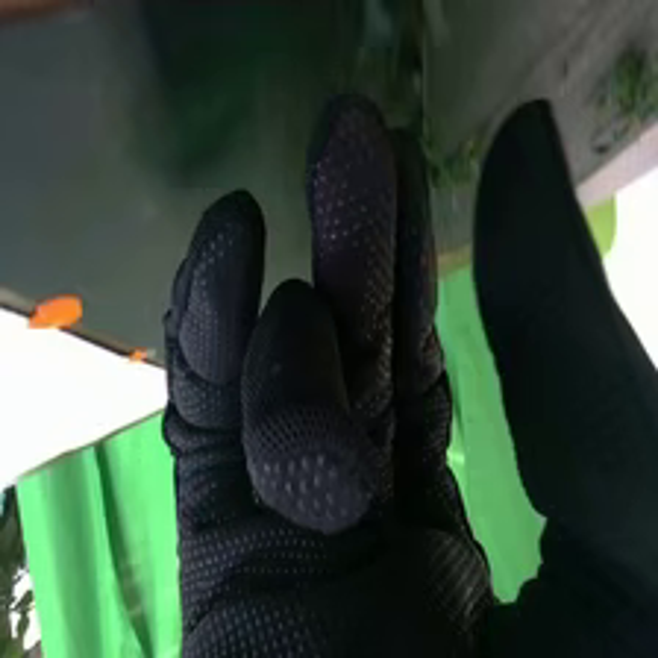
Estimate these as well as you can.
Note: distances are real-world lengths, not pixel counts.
Straight-line distance, the spot at x=459, y=412 to the spot at x=98, y=583? Reply in plain English.
The segment joining the spot at x=459, y=412 and the spot at x=98, y=583 has a length of 140 cm.
Now find how far the spot at x=477, y=468 is from the spot at x=142, y=515. Reply in plain English.
In the real scene, the spot at x=142, y=515 and the spot at x=477, y=468 are separated by 128 cm, point to point.
How much distance separates the camera from the spot at x=459, y=412? Reply in plain English.
Measured from the camera, the spot at x=459, y=412 is 133 cm away.
the depth at the spot at x=51, y=497? Reply in plain English.
From where the picture was taken, the spot at x=51, y=497 is about 113 cm away.
For this image, is the spot at x=98, y=583 less than 200 cm away from the camera? Answer yes or no.
yes
